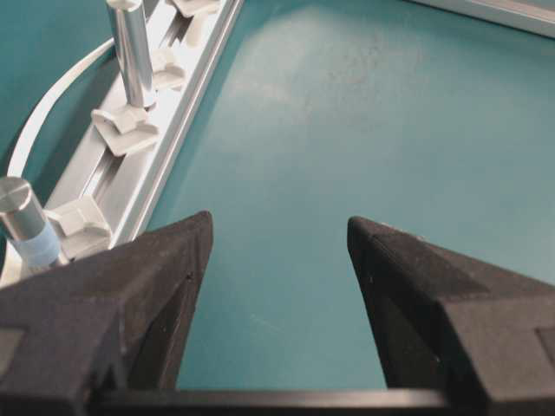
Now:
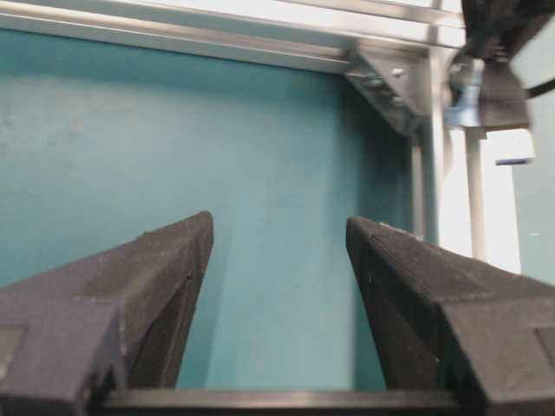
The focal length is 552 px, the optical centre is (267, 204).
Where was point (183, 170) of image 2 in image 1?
[484, 92]
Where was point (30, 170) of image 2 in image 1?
[373, 73]
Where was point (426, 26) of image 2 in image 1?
out of view
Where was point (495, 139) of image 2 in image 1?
out of view
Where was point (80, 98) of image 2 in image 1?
[405, 34]
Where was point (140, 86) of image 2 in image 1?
[448, 33]
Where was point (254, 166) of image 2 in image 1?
[538, 98]
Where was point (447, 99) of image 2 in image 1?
out of view
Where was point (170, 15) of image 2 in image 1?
out of view
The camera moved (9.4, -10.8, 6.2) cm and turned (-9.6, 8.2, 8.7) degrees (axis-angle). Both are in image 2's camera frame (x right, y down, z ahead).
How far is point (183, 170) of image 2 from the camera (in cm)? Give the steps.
In image 1: (484, 92)
Lens distortion: small
Without the rotation = (484, 92) rotated by (9.6, -8.2, -8.7) degrees = (380, -28)
Shift in y = -28 - 170 = -198 px
Pixels from centre = -28 - 204 = -232 px
Depth = (focal length * move down - pixels from centre * move ahead) / shift = (552 * (-10.8) - (-232) * 6.2) / (-198) = (-5961.6 - (-1438.4)) / (-198) = -4523.2 / (-198) = 22.8 cm
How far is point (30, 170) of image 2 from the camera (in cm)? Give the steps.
In image 1: (373, 73)
Lens distortion: small
Without the rotation = (373, 73) rotated by (9.6, -8.2, -8.7) degrees = (268, -36)
Shift in x = 268 - 30 = 238 px
Pixels from centre = 268 - 267 = 1 px
Depth = (focal length * move right - pixels from centre * move ahead) / shift = (552 * 9.4 - 1 * 6.2) / 238 = (5188.8 - 6.2) / 238 = 5182.6 / 238 = 21.8 cm
